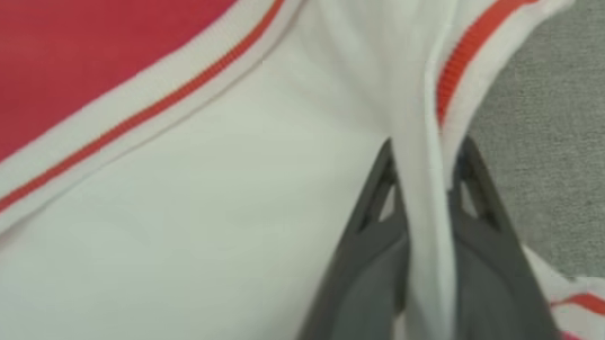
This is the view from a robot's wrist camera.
Prompt: What's the depth to the spot at (236, 155)? Tell me briefly.
Response: Close to 17.6 cm.

Prompt: I'd like the distance from the camera to the spot at (531, 133). Tell me briefly.
Response: 18.9 cm or so.

Prompt: How far into the scene is the spot at (42, 25), counting from the camera? Tell me briefly.
Response: Depth: 19.9 cm.

Prompt: How far does the spot at (214, 248) sit from the spot at (141, 166)? Tell me briefly.
Response: Approximately 3.7 cm.

